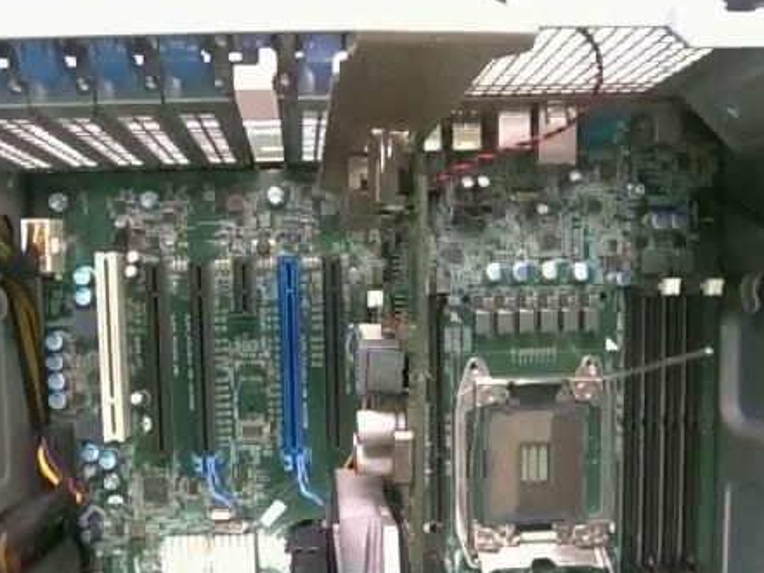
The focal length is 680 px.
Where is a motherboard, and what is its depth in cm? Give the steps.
Pixel: (231, 326)
Endpoints: (47, 384), (712, 367)
Span in the image = sqrt((712 - 47)**2 + (384 - 367)**2) = 665 px
Real span ~ 31.6 cm
Distance from the camera = focal length * real span / span in the image = 680 * 31.6 / 665 = 32.3 cm
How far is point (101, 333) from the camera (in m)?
0.307
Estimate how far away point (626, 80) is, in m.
0.262
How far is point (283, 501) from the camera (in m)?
0.326
